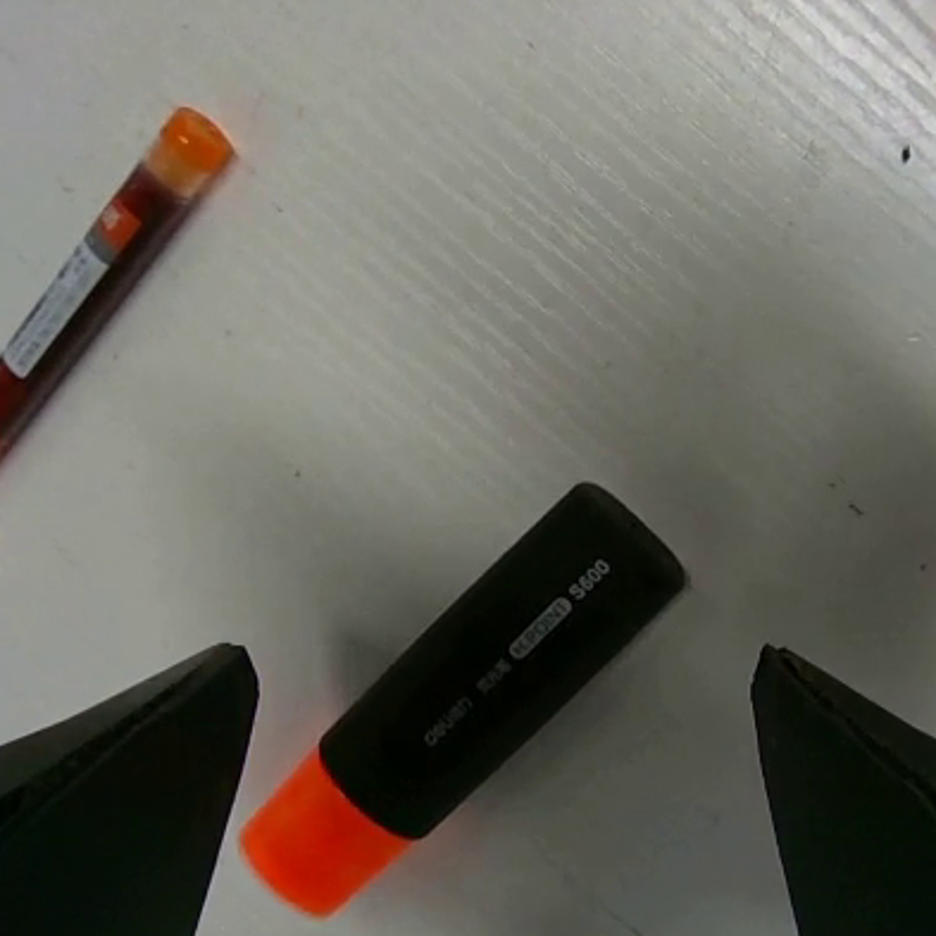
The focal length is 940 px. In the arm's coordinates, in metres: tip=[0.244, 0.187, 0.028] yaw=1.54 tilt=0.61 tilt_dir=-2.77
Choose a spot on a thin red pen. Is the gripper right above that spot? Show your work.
Thin red pen: pixel (189, 156)
Where the gripper would land: (515, 649)
Offset right in the image ≈ -0.056 m
Offset up in the image ≈ 0.078 m
Image right, in the arm's axes = (cos(yaw), sin(yaw)) = (cos(1.54), sin(1.54)) = (0.031, 1.000)
Image up, in the arm's axes = (-sin(yaw), cos(yaw)) = (-1.000, 0.031)
Move = offset right × image right + offset up × image up = -0.056 × (0.031, 1.000) + 0.078 × (-1.000, 0.031) = (-0.080, -0.054) m
New position = tip + move = (0.244, 0.187) + (-0.080, -0.054) = (0.164, 0.133) m
Length of the move = √((-0.080)² + (-0.054)²) = 0.097 m
Lined up (within 0.02 m)? 0.097 ≥ 0.02, so no
